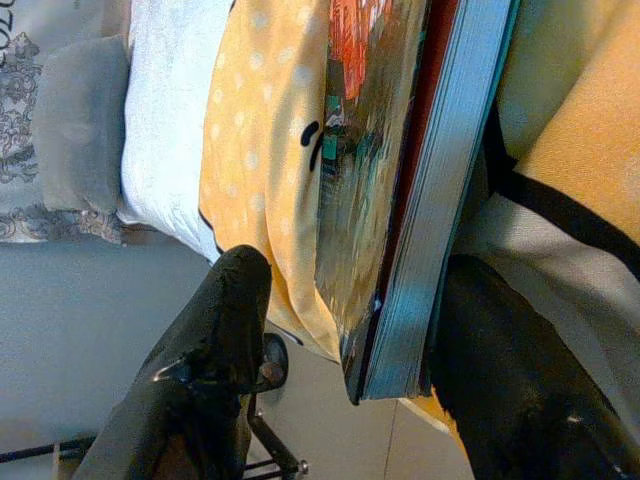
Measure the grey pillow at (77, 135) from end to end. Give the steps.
Real size ~ 37.5 cm
Endpoints: (73, 209), (84, 41)
Size in pixels = sqrt((84 - 73)**2 + (209 - 41)**2) = 168 px
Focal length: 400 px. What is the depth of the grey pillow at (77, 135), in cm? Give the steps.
Distance from the camera = focal length * real size / size in pixels = 400 * 37.5 / 168 = 89.3 cm
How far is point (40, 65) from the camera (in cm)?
98.5
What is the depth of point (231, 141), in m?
0.29
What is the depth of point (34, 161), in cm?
102.1
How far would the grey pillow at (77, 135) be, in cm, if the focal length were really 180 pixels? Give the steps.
Distance from the camera = focal length * real size / size in pixels = 180 * 37.5 / 168 = 40.2 cm
